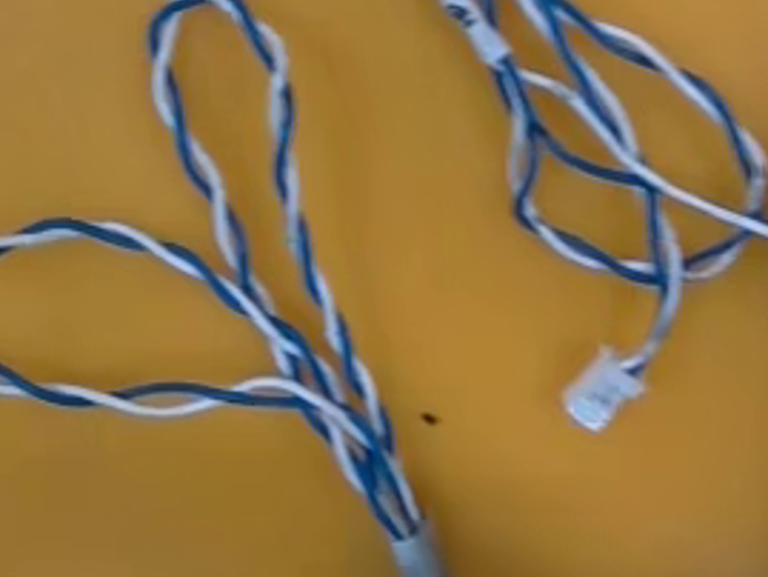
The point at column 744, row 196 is 0 millimeters above the table.
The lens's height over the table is 117 millimeters.
